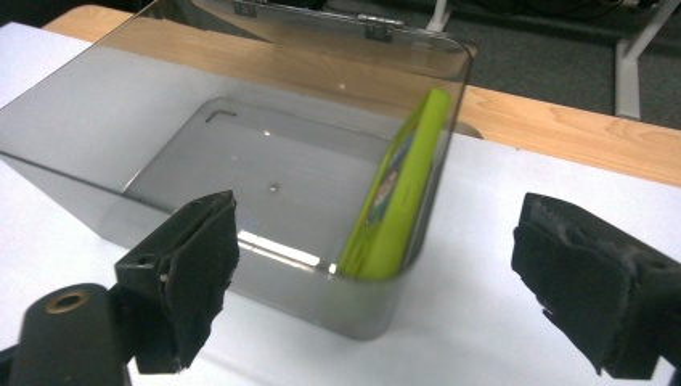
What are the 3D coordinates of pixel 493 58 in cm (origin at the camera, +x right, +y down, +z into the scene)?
(61.9, -53.7, 139.7)

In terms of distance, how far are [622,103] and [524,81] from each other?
12.52 inches

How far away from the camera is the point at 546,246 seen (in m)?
0.079

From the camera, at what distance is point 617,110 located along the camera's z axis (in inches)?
45.42

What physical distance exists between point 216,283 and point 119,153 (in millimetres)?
235

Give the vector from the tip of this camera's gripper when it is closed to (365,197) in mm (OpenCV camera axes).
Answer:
(11, -3, 155)

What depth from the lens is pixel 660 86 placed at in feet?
4.083

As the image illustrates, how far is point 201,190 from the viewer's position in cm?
27.4

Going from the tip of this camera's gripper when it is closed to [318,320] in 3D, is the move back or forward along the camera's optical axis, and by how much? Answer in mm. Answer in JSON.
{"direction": "forward", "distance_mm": 87}

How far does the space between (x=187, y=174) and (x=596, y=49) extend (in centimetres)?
173.2

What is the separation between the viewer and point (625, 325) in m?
0.062

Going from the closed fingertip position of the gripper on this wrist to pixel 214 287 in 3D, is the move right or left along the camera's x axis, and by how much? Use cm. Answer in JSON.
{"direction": "left", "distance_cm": 3.7}

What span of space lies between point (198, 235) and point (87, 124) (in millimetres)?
218

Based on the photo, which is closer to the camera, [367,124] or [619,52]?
[367,124]

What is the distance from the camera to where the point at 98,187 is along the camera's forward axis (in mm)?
158

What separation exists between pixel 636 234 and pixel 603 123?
14.2 cm

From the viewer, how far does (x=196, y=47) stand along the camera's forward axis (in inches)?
11.74

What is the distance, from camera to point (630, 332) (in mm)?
62

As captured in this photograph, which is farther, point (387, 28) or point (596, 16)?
point (596, 16)

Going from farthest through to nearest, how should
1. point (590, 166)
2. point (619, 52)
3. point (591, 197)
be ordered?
1. point (619, 52)
2. point (590, 166)
3. point (591, 197)

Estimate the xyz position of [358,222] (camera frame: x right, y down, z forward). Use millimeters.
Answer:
(13, 20, 235)

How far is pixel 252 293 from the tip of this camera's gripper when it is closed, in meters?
0.123

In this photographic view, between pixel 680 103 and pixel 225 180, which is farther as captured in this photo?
pixel 680 103

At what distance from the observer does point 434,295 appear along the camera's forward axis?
22.3 cm

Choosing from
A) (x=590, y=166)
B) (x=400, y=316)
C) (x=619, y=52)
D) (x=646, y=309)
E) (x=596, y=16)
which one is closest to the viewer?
(x=646, y=309)

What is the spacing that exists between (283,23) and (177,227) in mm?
227

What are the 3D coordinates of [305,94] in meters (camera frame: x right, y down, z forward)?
(-0.031, -0.090, 0.320)
